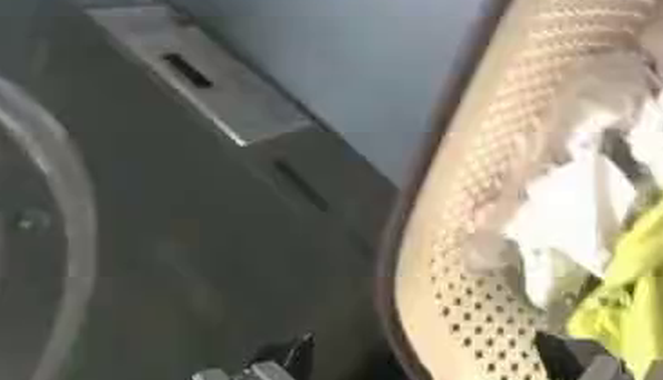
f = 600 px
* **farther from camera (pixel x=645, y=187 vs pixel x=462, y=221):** Pixel x=462, y=221.
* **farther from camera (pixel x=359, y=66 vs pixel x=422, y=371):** Pixel x=359, y=66.
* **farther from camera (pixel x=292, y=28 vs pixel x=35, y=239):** Pixel x=292, y=28.
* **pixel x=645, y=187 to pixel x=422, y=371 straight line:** 8 inches.
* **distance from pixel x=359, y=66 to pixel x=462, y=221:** 11 inches.
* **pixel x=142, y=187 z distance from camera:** 24 inches.
